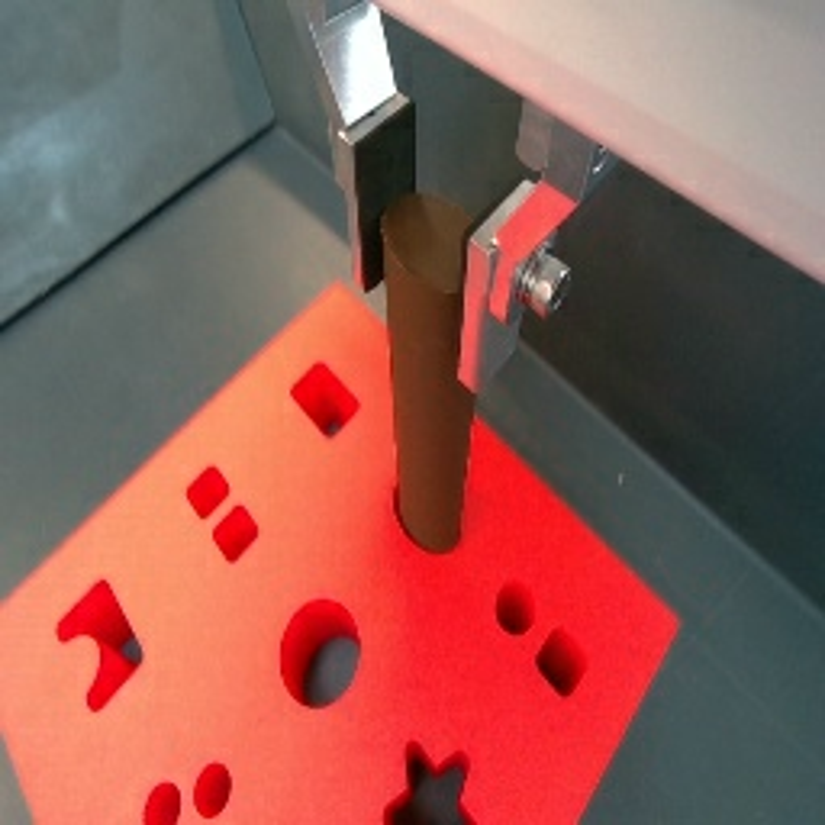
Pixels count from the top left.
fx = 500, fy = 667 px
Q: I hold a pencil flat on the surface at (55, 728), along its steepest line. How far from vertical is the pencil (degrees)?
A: 89 degrees
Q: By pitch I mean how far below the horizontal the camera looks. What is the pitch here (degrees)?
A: 58 degrees
